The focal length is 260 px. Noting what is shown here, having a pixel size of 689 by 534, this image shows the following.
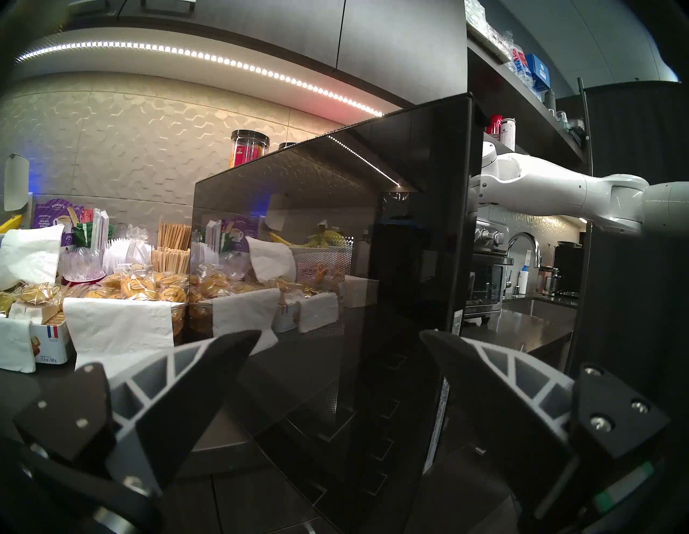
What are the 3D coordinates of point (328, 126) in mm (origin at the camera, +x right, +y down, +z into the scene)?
(-49, -500, 913)

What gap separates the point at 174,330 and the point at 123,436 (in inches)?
16.42

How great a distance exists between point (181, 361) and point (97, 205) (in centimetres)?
82.7

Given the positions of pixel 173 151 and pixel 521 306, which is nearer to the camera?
pixel 173 151

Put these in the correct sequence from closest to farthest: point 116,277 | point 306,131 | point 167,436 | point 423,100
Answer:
point 167,436 < point 116,277 < point 423,100 < point 306,131

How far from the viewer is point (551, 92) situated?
1.230 m

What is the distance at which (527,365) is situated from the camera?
0.228 feet

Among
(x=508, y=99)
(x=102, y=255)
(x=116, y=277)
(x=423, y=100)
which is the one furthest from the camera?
(x=508, y=99)

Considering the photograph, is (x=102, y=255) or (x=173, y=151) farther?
(x=173, y=151)

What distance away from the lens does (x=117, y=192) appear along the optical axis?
0.621m

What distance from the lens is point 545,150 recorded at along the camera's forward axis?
1.483 metres

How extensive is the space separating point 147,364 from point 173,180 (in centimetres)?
80.3

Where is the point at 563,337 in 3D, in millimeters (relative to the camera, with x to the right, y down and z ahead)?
(746, 242, 777)

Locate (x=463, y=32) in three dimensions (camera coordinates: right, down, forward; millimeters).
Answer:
(393, -759, 704)

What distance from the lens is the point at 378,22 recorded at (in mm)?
557

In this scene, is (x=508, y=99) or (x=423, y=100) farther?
(x=508, y=99)

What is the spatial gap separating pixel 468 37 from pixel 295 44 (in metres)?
0.727

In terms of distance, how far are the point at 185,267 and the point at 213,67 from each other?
0.519 meters

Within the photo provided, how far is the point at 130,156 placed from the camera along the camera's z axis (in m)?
0.625

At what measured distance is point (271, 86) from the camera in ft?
2.275

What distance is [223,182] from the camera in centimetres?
31.2

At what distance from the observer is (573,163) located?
1.564 metres

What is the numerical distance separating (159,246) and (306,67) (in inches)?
23.30
